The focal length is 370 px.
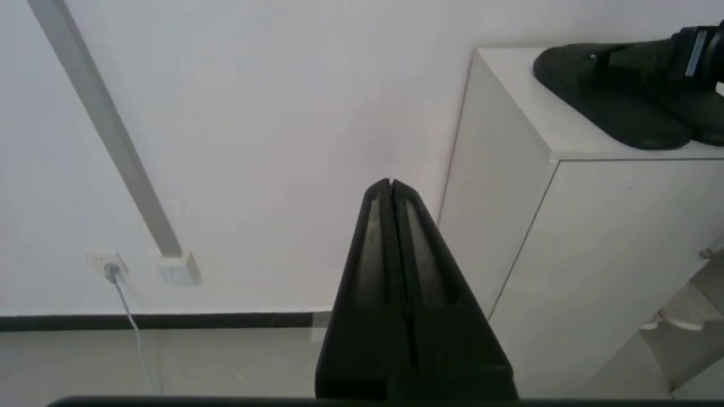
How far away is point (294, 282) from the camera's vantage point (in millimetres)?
700

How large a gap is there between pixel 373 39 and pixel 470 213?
0.768 ft

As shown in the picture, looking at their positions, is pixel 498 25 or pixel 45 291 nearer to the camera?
pixel 498 25

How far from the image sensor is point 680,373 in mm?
603

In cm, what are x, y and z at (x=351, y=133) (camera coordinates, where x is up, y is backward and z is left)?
(9.9, -49.6, 1.2)

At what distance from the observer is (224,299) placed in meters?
0.72

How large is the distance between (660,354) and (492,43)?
24.53 inches

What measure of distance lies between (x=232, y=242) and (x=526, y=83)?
0.49 meters

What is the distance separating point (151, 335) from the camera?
76.8 centimetres

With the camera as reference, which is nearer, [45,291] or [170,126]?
[170,126]

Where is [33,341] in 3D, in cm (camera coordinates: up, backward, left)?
(-27.7, -75.1, 67.1)

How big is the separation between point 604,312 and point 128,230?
677 mm

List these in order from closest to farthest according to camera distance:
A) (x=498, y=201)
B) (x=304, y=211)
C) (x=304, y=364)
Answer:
(x=498, y=201)
(x=304, y=211)
(x=304, y=364)

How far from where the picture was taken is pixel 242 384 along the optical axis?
28.21 inches

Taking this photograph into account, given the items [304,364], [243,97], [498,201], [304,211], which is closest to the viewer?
[498,201]

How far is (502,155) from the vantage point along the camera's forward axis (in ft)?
1.13

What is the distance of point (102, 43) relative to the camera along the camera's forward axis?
1.335ft

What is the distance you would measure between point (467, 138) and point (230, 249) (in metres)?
0.43

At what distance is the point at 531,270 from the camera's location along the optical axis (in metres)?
0.34

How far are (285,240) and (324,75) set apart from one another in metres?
0.29

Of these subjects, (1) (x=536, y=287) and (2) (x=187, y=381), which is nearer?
(1) (x=536, y=287)

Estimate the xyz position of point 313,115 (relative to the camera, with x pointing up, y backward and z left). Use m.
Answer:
(0.118, -0.476, 0.060)

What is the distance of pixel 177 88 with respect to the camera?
1.453 feet
